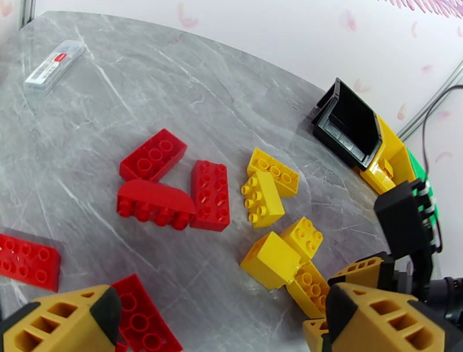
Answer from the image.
[request] Is the long yellow lego @ (309, 290) left or right of the gripper, and by how much? Answer in a sentence.
[reply] The lateral shift required before the jaws line up with the long yellow lego @ (309, 290) is 7.9 cm to the right.
[request] What lateral correction lines the TCP up with the yellow brick @ (271, 261)? Answer in a sentence.
[reply] Lining my fingers up with the yellow brick @ (271, 261) takes a sideways move of 3.6 cm to the right.
[request] How far ahead, along the approach direction, is the long yellow lego @ (309, 290) from the gripper fingers? Answer in a sentence.
[reply] The gripper's remaining advance to be level with the long yellow lego @ (309, 290) is 7.6 cm.
[request] Along the gripper's pointing direction, how far is the fingertip plane from the yellow brick @ (271, 261)? Answer in a sentence.
[reply] The remaining forward travel before the fingers are even with the yellow brick @ (271, 261) is 8.2 cm.
